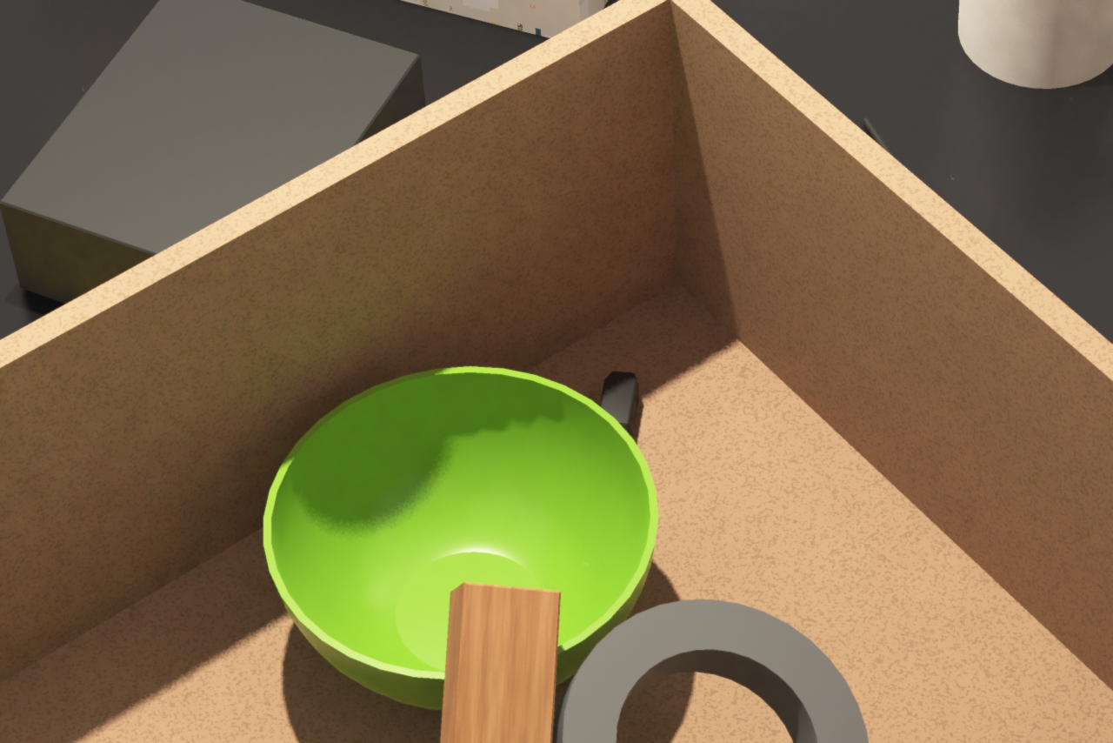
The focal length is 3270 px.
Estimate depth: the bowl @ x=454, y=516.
Approximately 1.33 meters
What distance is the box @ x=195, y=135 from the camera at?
Approximately 1.41 meters
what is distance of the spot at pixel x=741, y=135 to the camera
Approximately 1.30 meters
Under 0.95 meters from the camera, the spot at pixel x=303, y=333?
No
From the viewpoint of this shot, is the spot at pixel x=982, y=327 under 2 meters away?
Yes
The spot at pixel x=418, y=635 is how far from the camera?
Approximately 1.30 meters
